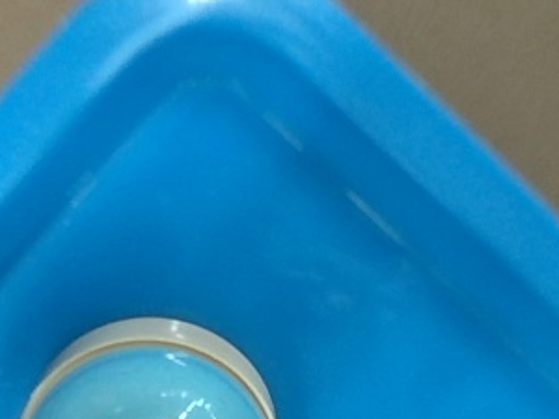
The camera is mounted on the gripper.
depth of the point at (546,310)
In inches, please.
Approx. 6.3 inches.
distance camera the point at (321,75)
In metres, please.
Approx. 0.145 metres.
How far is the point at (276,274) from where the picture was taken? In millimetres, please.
Approx. 177 millimetres.
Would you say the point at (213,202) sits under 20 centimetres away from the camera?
Yes.
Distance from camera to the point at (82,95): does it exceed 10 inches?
No.
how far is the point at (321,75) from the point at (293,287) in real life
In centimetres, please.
Approx. 5.7 centimetres.
